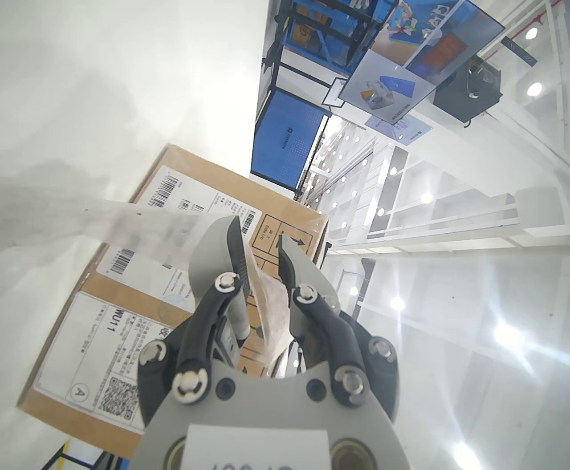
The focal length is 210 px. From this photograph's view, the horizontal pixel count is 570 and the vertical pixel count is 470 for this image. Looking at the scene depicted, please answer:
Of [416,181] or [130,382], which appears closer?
[130,382]

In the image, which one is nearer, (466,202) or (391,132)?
(391,132)

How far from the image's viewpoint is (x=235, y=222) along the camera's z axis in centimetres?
12.4

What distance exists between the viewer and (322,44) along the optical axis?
2.453m

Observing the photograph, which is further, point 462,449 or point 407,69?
point 462,449

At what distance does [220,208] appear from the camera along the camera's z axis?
18.4 cm

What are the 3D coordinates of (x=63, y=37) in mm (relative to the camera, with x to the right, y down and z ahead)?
(-80, -78, 70)

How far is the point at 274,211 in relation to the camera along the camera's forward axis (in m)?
0.195

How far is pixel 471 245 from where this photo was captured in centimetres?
379.0

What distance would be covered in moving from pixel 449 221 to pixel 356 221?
1965 mm

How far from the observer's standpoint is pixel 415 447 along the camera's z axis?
10.762ft

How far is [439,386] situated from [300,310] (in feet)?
16.560

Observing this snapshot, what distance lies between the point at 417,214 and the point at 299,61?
3.764 metres

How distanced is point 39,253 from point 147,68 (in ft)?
0.401

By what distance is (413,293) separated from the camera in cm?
435.1

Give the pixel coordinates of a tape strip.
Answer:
(267, 307)

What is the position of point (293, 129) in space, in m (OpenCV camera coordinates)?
(0.333, -1.746, 3.362)

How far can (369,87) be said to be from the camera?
2.305m
